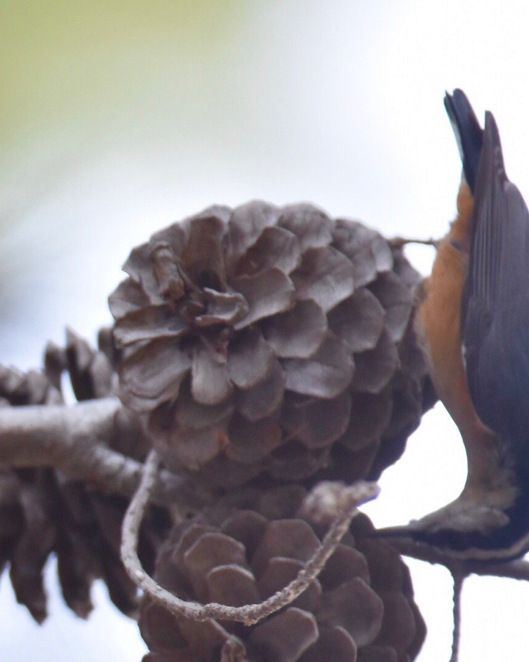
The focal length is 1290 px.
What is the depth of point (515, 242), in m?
0.39
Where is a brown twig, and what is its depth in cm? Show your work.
Location: (222, 610)
Edges: (123, 562), (335, 548)
Size in the image = sqrt((335 - 123)^2 + (562 - 548)^2) = 212 px
Actual size ≈ 3.9 cm
Depth = focal length * actual size / size in the image = 1290 * 3.9 / 212 = 23.7 cm
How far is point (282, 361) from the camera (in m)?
0.28
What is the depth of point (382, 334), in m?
0.29
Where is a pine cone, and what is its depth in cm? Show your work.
Location: (270, 345)
Edges: (109, 300), (421, 387)
Size in the image = sqrt((421 - 109)^2 + (387 - 300)^2) = 324 px
Actual size ≈ 7.1 cm
Depth = focal length * actual size / size in the image = 1290 * 7.1 / 324 = 28.3 cm
